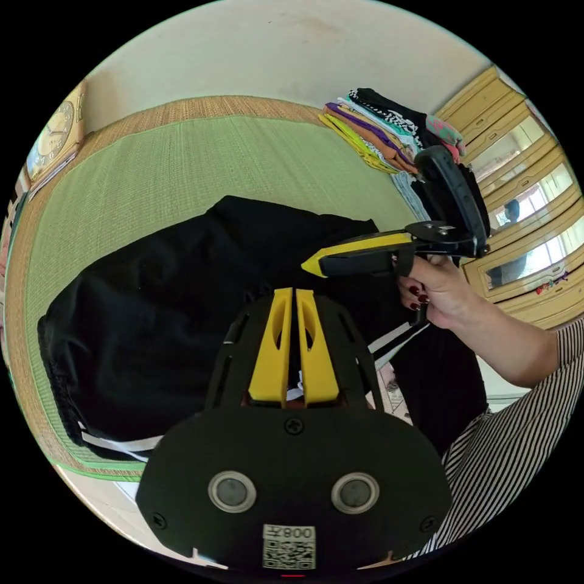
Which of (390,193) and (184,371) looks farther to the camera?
(390,193)

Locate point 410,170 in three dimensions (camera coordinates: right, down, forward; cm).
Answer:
(55.7, -60.9, 56.1)

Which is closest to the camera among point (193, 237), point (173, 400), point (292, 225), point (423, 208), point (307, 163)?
point (173, 400)

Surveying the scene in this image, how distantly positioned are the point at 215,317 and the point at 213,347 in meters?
0.04

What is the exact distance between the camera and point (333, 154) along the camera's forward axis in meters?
0.46

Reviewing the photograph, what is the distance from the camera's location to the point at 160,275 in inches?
7.57

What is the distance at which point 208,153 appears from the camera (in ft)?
0.97

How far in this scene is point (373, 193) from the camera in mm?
456

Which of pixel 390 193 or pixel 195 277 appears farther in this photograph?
pixel 390 193

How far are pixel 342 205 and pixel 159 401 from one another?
523 mm

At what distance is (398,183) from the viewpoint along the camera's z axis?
536 millimetres

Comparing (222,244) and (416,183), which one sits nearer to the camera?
(222,244)

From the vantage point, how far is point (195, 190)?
267 millimetres

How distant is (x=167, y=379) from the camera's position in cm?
16.9

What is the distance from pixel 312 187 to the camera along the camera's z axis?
1.201 feet

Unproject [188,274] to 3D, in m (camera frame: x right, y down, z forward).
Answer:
(-0.146, -0.032, 0.208)

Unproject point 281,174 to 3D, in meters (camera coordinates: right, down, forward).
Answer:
(-0.030, -0.292, 0.345)

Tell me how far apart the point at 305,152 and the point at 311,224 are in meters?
0.33

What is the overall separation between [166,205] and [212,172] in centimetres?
12.6

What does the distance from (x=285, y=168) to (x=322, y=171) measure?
0.12 m

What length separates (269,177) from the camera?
331mm

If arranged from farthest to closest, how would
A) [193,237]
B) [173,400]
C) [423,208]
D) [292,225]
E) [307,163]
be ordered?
1. [423,208]
2. [307,163]
3. [292,225]
4. [193,237]
5. [173,400]

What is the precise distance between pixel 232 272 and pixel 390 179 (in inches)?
29.92
